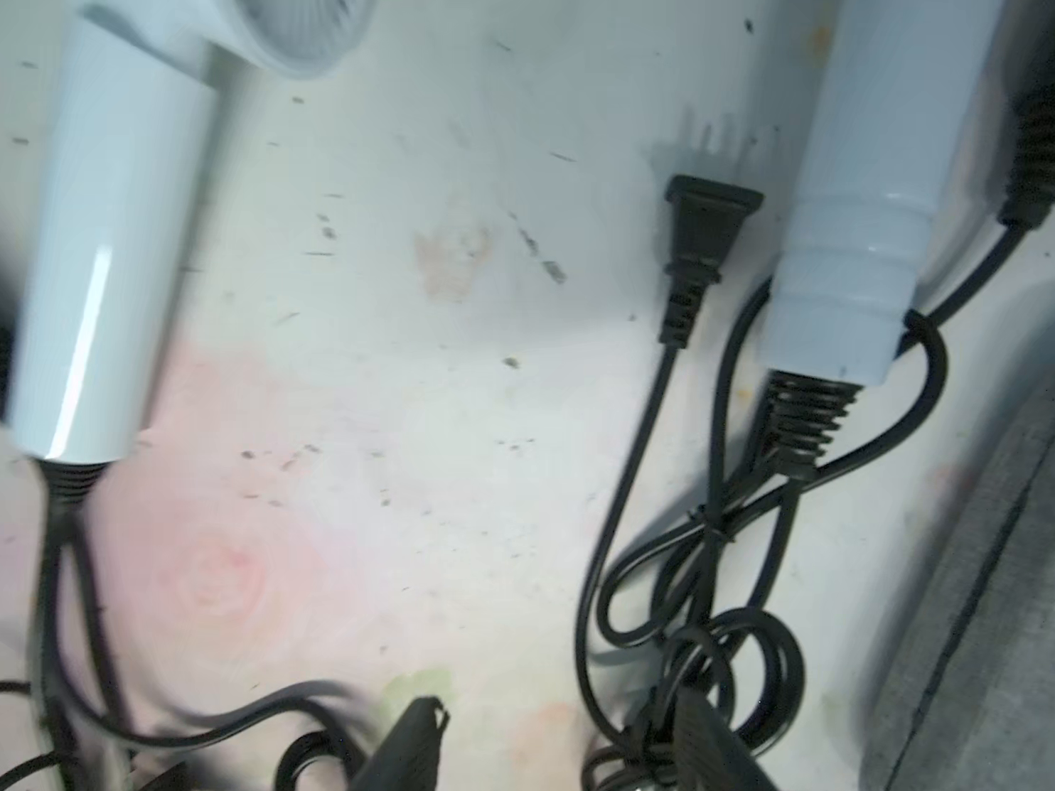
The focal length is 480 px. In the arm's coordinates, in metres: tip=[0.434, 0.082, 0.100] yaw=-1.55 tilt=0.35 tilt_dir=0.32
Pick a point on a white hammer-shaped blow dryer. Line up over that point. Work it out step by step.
White hammer-shaped blow dryer: at (134, 122)
Going straight down, the gripper lands at: (568, 555)
Error right in the picture: about -0.120 m
Error up in the picture: about 0.127 m
Picture right, in the arm's axes = (cos(yaw), sin(yaw)) = (cos(-1.55), sin(-1.55)) = (0.021, -1.000)
Picture up, in the arm's axes = (-sin(yaw), cos(yaw)) = (1.000, 0.021)
Move = error right * picture right + error up * picture up = -0.120 * (0.021, -1.000) + 0.127 * (1.000, 0.021) = (0.124, 0.123) m
New position = tip + move = (0.434, 0.082) + (0.124, 0.123) = (0.558, 0.205) m
Length of the move = sqrt(0.124^2 + 0.123^2) = 0.175 m
Lined up to begin with (within 0.02 m)? 0.175 >= 0.02, so no
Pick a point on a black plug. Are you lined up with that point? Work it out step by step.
Black plug: at (711, 208)
Going straight down, the gripper lands at: (568, 555)
Error right in the picture: about 0.042 m
Error up in the picture: about 0.108 m
Picture right, in the arm's axes = (cos(yaw), sin(yaw)) = (cos(-1.55), sin(-1.55)) = (0.021, -1.000)
Picture up, in the arm's axes = (-sin(yaw), cos(yaw)) = (1.000, 0.021)
Move = error right * picture right + error up * picture up = 0.042 * (0.021, -1.000) + 0.108 * (1.000, 0.021) = (0.109, -0.040) m
New position = tip + move = (0.434, 0.082) + (0.109, -0.040) = (0.543, 0.042) m
Length of the move = sqrt(0.109^2 + (-0.040)^2) = 0.116 m
Lined up (within 0.02 m)? 0.116 >= 0.02, so no
